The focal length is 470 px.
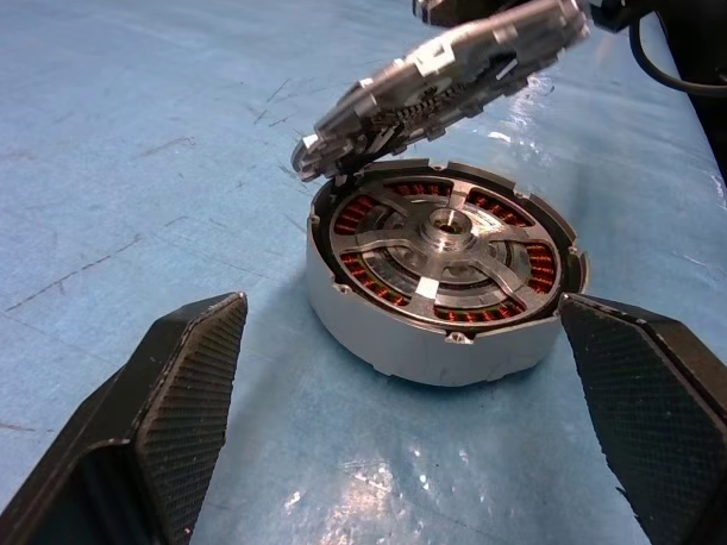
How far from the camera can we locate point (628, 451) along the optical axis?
0.256 ft

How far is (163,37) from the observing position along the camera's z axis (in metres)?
0.349

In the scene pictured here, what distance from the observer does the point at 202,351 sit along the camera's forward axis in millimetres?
79

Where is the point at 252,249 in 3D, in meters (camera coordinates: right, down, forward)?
(-0.043, -0.009, 0.181)

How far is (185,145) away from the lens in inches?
9.07

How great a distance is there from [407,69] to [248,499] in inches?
4.33

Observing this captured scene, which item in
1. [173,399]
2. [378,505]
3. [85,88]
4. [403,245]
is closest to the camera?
[173,399]

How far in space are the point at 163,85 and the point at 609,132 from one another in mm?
289

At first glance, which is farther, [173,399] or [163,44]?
[163,44]

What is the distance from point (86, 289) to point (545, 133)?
0.883ft

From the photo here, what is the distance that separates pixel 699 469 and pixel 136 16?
465 mm

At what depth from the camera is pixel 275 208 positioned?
201 mm

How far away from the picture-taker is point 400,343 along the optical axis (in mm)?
126

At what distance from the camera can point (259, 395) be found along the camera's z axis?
0.134 meters

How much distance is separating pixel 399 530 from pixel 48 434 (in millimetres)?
93

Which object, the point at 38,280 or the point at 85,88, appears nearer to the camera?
the point at 38,280

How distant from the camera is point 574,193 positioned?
0.796 ft

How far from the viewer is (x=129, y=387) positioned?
65 millimetres

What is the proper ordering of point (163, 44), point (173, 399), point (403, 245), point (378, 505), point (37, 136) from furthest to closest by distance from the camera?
point (163, 44) → point (37, 136) → point (403, 245) → point (378, 505) → point (173, 399)

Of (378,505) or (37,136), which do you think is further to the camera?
(37,136)

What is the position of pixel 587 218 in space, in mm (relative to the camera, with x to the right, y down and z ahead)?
(109, -26, 226)

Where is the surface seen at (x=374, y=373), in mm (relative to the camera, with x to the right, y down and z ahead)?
(3, 31, 145)

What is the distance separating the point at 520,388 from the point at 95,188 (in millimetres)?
186
